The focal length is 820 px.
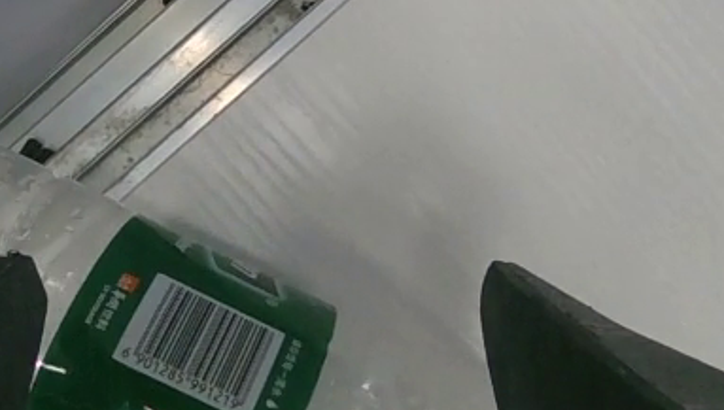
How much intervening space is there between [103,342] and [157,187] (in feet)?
0.228

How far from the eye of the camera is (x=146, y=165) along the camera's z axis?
0.234 metres

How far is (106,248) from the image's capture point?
0.184 meters

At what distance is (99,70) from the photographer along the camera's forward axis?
24.2 centimetres

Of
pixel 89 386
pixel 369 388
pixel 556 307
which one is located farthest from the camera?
pixel 369 388

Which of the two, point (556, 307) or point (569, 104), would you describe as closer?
point (556, 307)

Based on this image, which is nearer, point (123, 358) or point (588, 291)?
point (123, 358)

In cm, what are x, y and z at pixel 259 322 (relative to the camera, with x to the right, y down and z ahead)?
(-2.3, 2.6, 18.4)

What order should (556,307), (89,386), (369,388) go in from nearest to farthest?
1. (556,307)
2. (89,386)
3. (369,388)

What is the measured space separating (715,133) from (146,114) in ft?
0.531

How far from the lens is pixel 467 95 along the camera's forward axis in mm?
234

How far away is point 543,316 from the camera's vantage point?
0.118 metres

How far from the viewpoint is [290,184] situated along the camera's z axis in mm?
233

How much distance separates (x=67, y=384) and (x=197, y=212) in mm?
74

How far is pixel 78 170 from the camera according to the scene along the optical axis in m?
0.240

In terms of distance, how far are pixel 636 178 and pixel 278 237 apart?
101 mm

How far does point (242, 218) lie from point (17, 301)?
103 millimetres

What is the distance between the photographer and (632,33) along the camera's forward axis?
234mm

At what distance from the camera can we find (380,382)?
0.232 metres

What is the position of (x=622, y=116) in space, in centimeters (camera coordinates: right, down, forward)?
(7.2, -2.5, 23.5)

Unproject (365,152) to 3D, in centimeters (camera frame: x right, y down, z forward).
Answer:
(0.0, -1.5, 23.3)
